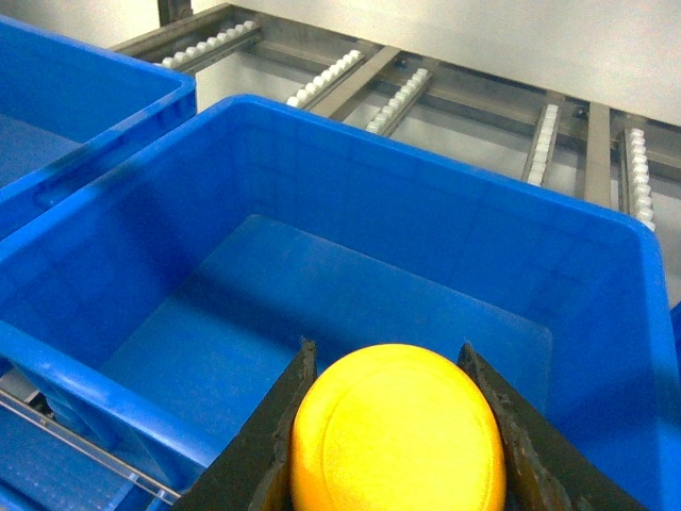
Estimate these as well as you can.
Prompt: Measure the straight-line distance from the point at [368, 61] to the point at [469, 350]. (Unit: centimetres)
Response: about 92.9 cm

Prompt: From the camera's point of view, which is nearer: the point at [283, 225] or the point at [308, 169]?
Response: the point at [308, 169]

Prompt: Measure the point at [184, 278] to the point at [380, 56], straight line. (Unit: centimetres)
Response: about 69.4 cm

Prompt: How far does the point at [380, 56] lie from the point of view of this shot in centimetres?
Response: about 92.1 cm

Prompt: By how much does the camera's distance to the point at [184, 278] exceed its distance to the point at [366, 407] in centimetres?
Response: about 40.1 cm

